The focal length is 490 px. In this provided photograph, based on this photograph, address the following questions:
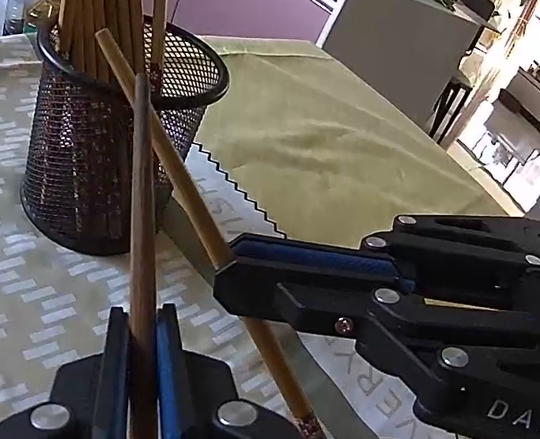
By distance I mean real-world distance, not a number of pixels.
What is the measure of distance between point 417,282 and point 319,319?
51 mm

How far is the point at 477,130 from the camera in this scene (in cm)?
437.4

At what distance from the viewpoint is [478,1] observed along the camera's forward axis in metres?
2.55

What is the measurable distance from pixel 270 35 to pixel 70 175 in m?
0.75

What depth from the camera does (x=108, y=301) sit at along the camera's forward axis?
218 millimetres

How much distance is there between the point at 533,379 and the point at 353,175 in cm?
30.1

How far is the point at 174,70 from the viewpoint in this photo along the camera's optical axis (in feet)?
0.78

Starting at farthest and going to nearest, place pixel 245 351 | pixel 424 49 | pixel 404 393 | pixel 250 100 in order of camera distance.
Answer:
pixel 424 49 → pixel 250 100 → pixel 404 393 → pixel 245 351

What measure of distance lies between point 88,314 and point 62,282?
21 mm

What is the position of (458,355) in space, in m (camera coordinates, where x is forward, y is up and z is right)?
(0.107, -0.032, 0.047)

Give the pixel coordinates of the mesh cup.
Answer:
[125,151]

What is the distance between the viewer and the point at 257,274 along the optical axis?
0.456 ft

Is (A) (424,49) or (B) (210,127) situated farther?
(A) (424,49)

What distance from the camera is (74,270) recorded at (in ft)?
0.72

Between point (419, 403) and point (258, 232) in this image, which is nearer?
point (419, 403)

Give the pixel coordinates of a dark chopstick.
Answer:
(146, 238)

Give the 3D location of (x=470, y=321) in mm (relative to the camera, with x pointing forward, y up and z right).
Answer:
(120, -26, 54)

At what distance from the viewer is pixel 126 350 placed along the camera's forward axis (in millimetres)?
99

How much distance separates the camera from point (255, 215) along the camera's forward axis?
0.31m
